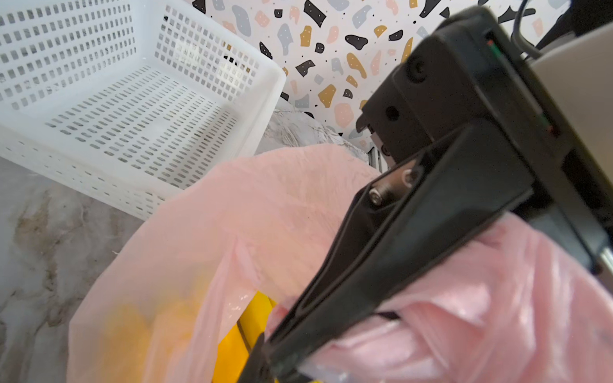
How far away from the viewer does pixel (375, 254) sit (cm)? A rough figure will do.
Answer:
7 cm.
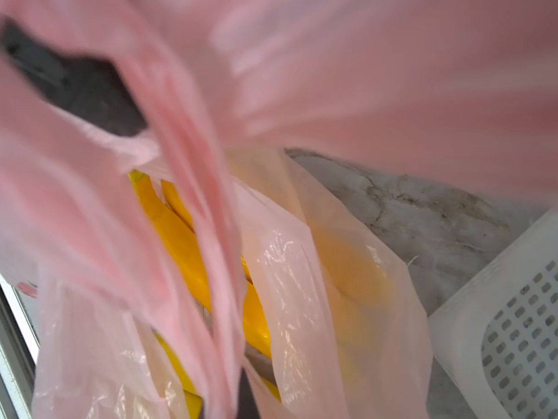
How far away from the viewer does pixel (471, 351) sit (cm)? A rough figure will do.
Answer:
18 cm.
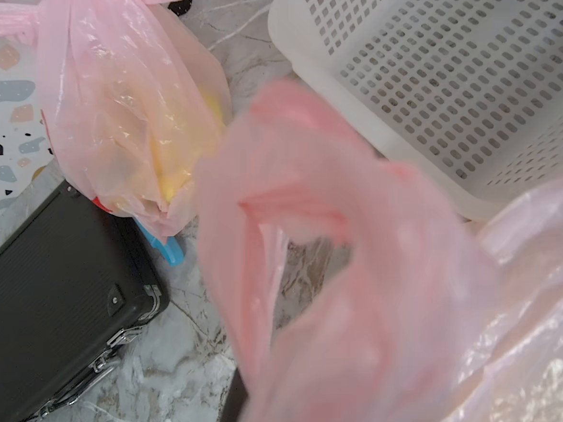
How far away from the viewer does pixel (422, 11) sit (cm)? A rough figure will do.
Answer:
35 cm.
